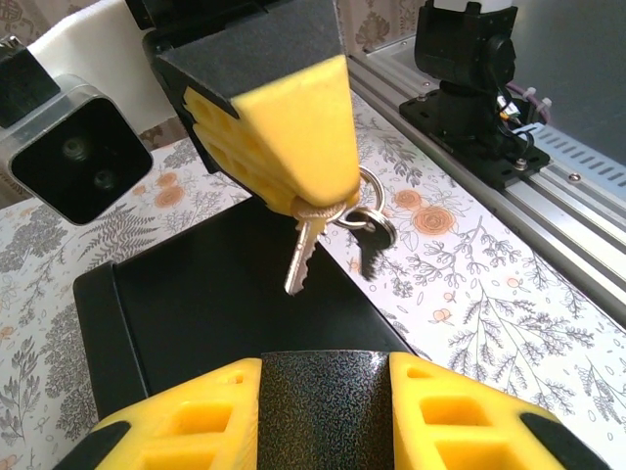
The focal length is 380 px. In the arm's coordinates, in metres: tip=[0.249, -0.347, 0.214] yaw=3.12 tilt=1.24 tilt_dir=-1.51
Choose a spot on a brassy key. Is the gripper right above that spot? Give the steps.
Brassy key: pixel (303, 253)
Spot straight below the gripper: (323, 375)
Offset right in the picture ≈ -0.004 m
Offset up in the picture ≈ 0.033 m
Picture right, in the arm's axes = (cos(yaw), sin(yaw)) = (cos(3.12), sin(3.12)) = (-1.000, 0.022)
Picture up, in the arm's axes = (-sin(yaw), cos(yaw)) = (-0.022, -1.000)
Move = offset right × picture right + offset up × picture up = -0.004 × (-1.000, 0.022) + 0.033 × (-0.022, -1.000) = (0.003, -0.033) m
Goal = tip + move = (0.249, -0.347) + (0.003, -0.033) = (0.252, -0.380) m
Length of the move = √(0.003² + (-0.033)²) = 0.033 m
Lined up (within 0.02 m)? 0.033 ≥ 0.02, so no
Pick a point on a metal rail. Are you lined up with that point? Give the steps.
Metal rail: pixel (577, 225)
Spot straight below the gripper: (323, 375)
Offset right in the picture ≈ 0.193 m
Offset up in the picture ≈ 0.204 m
Picture right, in the arm's axes = (cos(yaw), sin(yaw)) = (cos(3.12), sin(3.12)) = (-1.000, 0.022)
Picture up, in the arm's axes = (-sin(yaw), cos(yaw)) = (-0.022, -1.000)
Move = offset right × picture right + offset up × picture up = 0.193 × (-1.000, 0.022) + 0.204 × (-0.022, -1.000) = (-0.197, -0.200) m
Goal = tip + move = (0.249, -0.347) + (-0.197, -0.200) = (0.052, -0.547) m
Length of the move = √((-0.197)² + (-0.200)²) = 0.281 m
Lined up (within 0.02 m)? 0.281 ≥ 0.02, so no
